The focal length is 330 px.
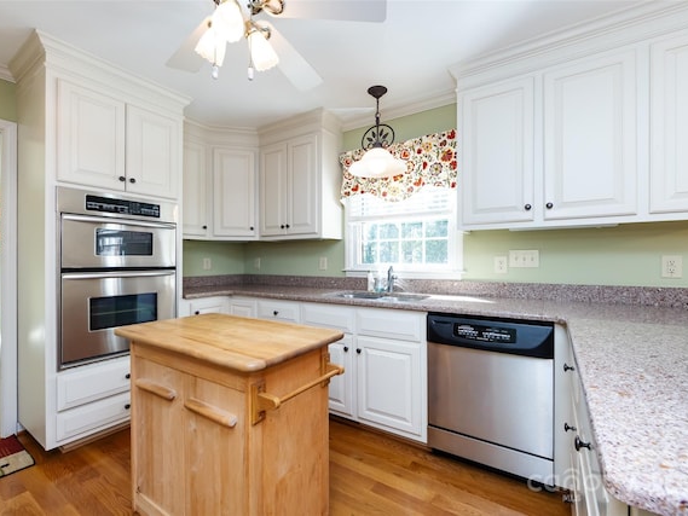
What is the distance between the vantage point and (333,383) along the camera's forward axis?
2.38 metres

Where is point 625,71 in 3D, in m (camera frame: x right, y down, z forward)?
(1.46, -0.97, 1.64)

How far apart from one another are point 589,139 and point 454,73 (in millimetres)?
937

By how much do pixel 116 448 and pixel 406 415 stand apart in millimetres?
1851

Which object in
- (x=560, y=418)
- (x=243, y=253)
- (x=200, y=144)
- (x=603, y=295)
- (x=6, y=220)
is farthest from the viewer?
(x=243, y=253)

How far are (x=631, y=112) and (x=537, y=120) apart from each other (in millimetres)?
429

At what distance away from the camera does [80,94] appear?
2.09 meters

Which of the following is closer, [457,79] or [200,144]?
[457,79]

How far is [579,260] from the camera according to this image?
200cm

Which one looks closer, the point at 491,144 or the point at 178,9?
the point at 178,9

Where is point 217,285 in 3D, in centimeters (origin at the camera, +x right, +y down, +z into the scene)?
(-134, 29, 349)

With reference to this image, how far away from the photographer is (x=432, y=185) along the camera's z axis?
2491 millimetres

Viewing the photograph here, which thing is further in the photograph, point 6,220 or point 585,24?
point 6,220

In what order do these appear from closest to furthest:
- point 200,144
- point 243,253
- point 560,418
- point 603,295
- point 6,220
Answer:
point 560,418, point 603,295, point 6,220, point 200,144, point 243,253

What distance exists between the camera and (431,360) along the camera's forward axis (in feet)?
6.37

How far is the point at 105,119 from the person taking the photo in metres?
2.20

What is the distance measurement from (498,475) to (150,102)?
334 cm

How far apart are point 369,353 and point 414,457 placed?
66 cm

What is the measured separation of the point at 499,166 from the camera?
2.00m

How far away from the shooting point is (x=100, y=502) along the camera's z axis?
166 cm

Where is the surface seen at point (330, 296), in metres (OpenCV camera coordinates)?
(-0.10, 0.29, 2.43)

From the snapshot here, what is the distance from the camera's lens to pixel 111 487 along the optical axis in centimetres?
176

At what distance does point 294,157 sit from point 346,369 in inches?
75.0
